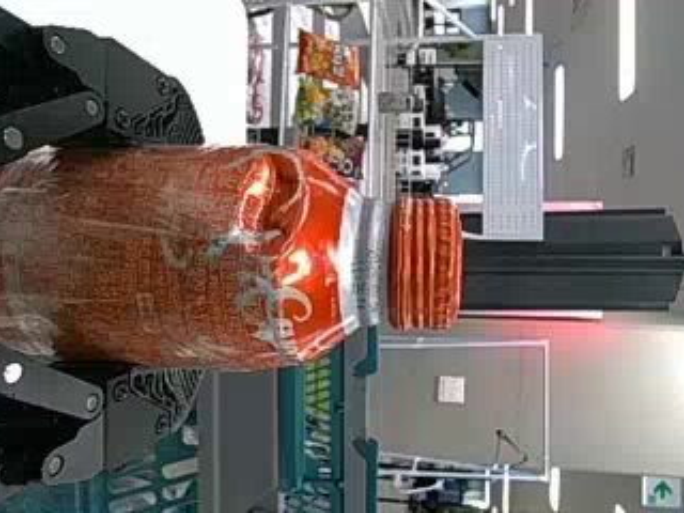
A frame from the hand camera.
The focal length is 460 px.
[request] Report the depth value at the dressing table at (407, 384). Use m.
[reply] This photo doesn't show any dressing table.
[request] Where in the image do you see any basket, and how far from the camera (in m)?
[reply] (289, 454), 0.264 metres
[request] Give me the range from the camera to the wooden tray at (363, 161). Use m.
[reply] I don't see any wooden tray in this image.
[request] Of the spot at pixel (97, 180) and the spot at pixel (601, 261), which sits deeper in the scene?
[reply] The spot at pixel (601, 261).
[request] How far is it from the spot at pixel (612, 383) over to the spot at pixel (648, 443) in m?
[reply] roughly 0.309 metres
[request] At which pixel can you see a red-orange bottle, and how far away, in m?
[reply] (167, 257), 0.130 metres
